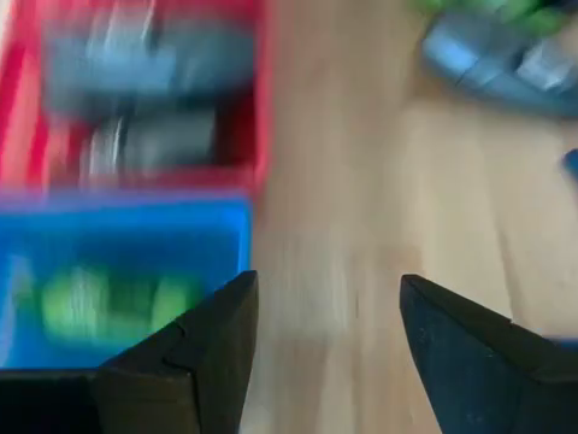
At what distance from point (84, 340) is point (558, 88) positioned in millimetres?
304

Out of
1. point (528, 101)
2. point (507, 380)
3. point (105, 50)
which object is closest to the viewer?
point (507, 380)

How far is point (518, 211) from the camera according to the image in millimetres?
223

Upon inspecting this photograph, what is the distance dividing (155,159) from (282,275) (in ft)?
0.309

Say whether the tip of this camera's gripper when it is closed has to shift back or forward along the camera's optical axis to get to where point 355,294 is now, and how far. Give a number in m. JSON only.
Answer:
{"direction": "forward", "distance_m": 0.108}

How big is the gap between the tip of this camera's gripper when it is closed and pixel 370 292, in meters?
0.115

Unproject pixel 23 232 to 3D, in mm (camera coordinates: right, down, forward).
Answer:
(-143, 8, 211)

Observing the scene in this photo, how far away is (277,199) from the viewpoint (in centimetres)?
23.9

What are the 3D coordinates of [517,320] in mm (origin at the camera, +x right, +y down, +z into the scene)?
(122, 55, 205)

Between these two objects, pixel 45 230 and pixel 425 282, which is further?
pixel 45 230

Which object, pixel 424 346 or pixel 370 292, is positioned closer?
pixel 424 346

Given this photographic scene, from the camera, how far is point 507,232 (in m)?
0.220

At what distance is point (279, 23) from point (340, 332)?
0.711 ft

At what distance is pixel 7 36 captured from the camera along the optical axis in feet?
0.737

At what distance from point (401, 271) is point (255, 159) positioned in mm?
103

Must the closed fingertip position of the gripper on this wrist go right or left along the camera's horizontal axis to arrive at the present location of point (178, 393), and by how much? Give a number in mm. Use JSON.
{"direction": "left", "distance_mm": 27}

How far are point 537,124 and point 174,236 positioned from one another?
0.748 ft

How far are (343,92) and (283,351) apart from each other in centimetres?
16.8

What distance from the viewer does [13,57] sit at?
8.82 inches

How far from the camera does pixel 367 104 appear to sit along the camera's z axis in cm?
25.4

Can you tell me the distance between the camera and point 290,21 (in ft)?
0.924

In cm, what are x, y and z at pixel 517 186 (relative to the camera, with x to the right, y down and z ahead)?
(13.5, -1.8, 22.8)

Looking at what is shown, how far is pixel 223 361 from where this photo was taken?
7.2cm

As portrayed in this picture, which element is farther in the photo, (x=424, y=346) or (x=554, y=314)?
(x=554, y=314)

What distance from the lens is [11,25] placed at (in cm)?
22.6

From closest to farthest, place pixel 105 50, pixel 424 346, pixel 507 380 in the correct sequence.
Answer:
pixel 507 380, pixel 424 346, pixel 105 50

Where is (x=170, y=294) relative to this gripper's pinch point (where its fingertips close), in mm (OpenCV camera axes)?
(-72, 20, 90)
